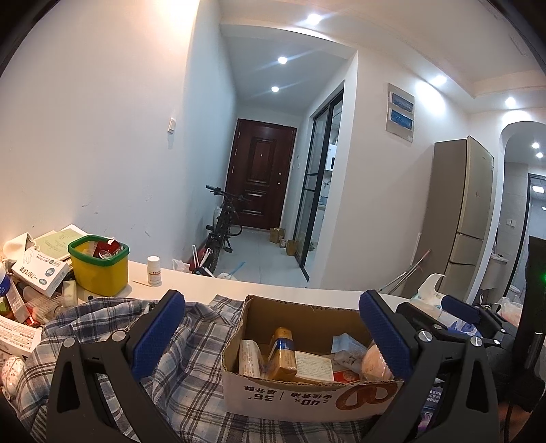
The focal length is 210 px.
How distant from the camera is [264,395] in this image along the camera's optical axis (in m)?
0.154

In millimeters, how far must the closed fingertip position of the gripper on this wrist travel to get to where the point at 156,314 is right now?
73

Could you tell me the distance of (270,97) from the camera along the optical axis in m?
3.052

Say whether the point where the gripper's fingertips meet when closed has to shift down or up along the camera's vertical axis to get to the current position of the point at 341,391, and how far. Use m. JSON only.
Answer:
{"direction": "down", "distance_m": 0.118}

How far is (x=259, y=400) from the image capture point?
15.7cm

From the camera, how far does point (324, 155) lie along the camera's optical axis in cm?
242.0

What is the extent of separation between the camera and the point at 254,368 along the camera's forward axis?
19.0 centimetres

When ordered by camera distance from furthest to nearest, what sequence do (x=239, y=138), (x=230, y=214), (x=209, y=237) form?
1. (x=239, y=138)
2. (x=230, y=214)
3. (x=209, y=237)

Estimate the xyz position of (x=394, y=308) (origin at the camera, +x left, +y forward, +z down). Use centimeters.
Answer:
(-33.3, 47.7, 21.4)

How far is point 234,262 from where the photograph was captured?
2454 mm

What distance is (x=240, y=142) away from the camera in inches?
151.11

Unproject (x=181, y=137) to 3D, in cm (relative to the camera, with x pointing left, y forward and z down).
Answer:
(66.6, 131.6, -67.2)

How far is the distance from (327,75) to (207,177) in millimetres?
1931

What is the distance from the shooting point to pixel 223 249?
8.546 ft

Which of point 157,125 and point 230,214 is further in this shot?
point 230,214

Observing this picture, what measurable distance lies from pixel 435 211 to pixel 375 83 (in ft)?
4.119

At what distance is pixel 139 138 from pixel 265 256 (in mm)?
2304

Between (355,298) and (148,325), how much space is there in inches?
21.63

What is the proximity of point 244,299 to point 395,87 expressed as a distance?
6.771 feet

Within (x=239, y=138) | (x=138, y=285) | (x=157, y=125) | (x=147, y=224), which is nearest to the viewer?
(x=138, y=285)

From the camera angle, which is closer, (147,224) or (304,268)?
(147,224)

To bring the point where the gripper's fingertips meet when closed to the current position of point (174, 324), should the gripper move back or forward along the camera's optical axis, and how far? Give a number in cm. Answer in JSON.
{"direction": "back", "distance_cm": 4.1}

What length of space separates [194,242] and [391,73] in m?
2.724

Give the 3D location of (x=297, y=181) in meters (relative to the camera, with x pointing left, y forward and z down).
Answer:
(-0.419, 3.538, -0.847)

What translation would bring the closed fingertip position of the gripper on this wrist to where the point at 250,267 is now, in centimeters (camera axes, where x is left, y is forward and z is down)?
(26.2, 229.6, 40.4)

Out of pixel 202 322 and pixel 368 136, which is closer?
pixel 202 322

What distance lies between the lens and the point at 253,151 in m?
3.903
